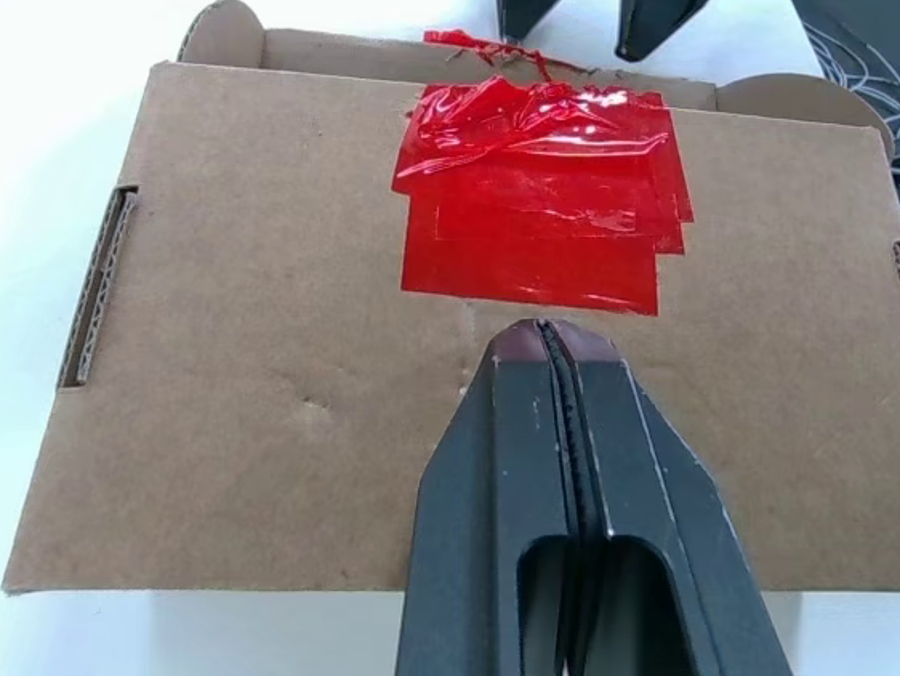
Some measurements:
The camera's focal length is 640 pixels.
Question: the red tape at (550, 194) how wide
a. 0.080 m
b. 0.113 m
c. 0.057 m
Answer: c

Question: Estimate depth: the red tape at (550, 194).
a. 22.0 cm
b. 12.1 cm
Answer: b

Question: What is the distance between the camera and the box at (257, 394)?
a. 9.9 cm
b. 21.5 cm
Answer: a

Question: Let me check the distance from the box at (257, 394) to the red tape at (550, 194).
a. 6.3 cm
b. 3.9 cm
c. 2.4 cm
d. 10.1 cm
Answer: a

